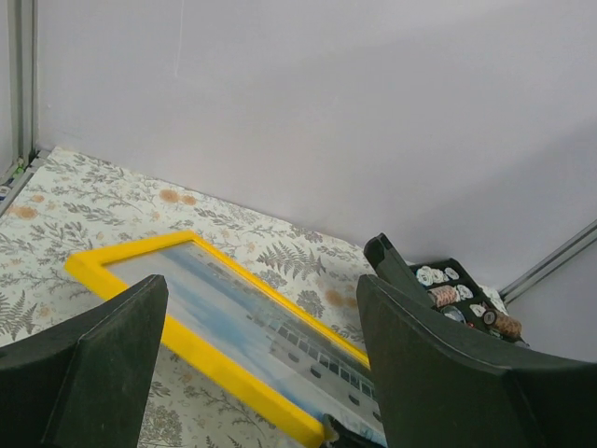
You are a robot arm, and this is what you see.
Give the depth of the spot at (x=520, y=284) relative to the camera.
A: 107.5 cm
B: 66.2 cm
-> A
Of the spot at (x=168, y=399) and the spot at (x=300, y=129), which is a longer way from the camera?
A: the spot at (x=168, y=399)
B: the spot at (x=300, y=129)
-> B
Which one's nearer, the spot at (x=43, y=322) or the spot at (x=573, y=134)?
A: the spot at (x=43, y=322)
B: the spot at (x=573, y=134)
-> A
